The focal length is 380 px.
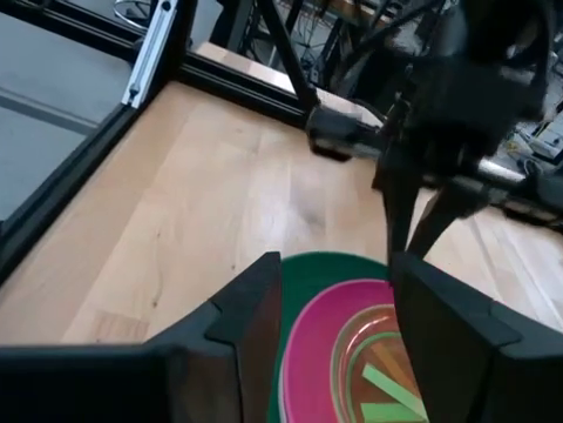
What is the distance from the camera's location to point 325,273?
1.064 ft

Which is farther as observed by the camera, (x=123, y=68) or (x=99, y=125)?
(x=123, y=68)

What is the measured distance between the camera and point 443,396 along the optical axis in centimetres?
7.5

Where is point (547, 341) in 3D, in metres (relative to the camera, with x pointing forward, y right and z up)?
(0.058, 0.042, -0.021)

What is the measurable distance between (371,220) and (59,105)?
36.9 cm

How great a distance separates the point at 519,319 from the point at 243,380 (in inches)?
1.94

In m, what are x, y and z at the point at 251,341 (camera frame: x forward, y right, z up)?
(0.066, -0.005, -0.022)

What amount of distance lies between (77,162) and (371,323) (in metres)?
0.29

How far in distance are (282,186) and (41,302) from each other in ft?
0.87

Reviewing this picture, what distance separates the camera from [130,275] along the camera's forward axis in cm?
29.6

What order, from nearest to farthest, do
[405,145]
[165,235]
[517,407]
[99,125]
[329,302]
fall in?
[517,407] → [405,145] → [329,302] → [165,235] → [99,125]

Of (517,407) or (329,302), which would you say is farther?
(329,302)

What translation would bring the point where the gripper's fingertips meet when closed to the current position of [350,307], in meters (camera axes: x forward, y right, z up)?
(0.180, 0.037, -0.054)

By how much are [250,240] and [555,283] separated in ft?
1.49

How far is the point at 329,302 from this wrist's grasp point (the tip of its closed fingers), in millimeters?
182

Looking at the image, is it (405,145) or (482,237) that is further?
(482,237)

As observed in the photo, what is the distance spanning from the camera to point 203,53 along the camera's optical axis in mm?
636

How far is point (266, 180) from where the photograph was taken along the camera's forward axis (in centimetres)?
44.8

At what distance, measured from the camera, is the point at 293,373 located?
0.23 m

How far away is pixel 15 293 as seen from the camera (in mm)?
257

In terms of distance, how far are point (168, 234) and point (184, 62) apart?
320 millimetres

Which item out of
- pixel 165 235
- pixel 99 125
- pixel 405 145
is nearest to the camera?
pixel 405 145

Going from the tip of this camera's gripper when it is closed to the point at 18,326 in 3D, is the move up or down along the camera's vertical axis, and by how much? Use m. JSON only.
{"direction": "down", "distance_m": 0.052}

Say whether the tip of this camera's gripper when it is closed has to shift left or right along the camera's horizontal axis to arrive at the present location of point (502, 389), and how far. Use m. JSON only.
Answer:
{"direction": "right", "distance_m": 0.018}

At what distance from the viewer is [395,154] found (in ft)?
0.78

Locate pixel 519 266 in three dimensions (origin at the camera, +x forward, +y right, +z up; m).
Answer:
(0.517, 0.335, -0.077)

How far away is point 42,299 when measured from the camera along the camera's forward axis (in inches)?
10.27
